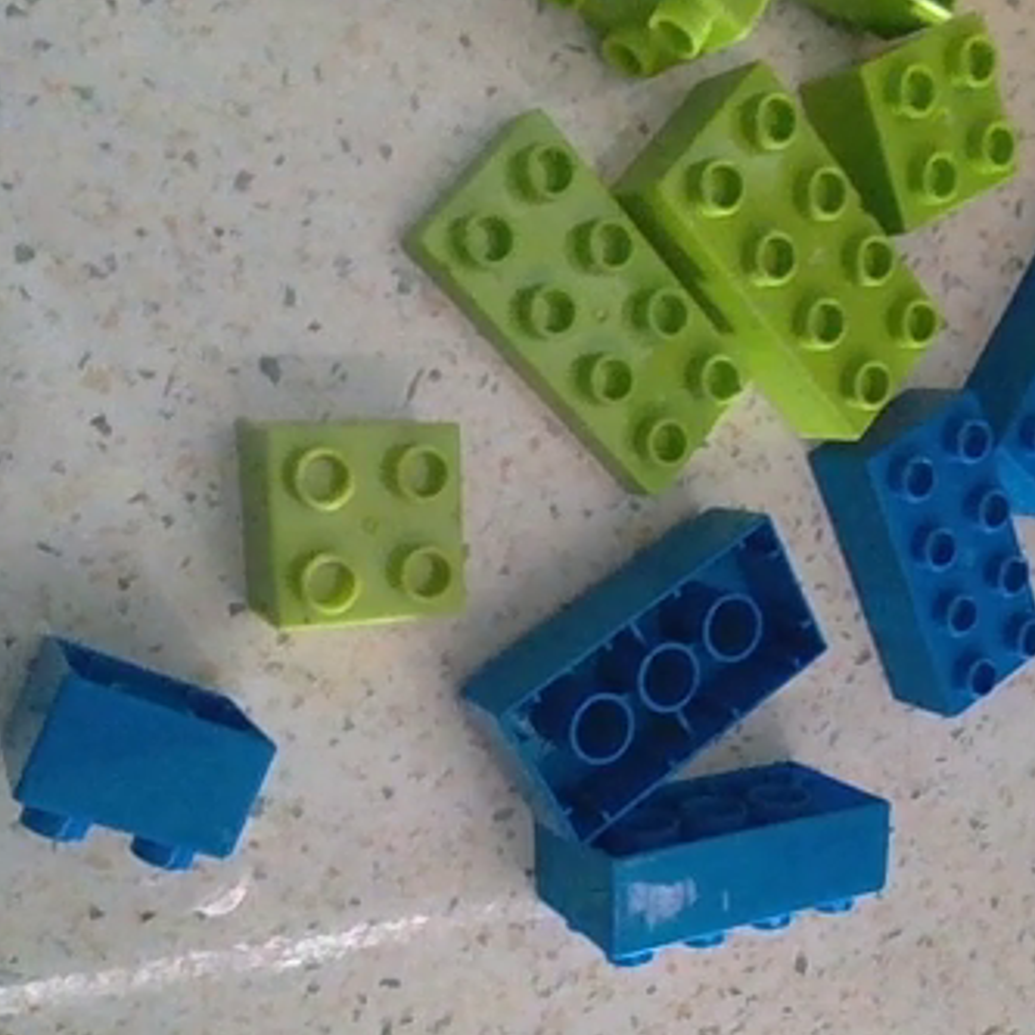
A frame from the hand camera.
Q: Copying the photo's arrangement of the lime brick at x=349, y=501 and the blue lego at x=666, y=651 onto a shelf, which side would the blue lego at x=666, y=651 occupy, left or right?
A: Right
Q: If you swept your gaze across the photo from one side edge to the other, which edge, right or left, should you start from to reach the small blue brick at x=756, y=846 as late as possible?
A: Left
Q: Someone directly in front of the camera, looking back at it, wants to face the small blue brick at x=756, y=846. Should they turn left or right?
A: Left
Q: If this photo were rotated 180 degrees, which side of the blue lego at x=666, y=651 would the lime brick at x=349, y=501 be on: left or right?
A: Right
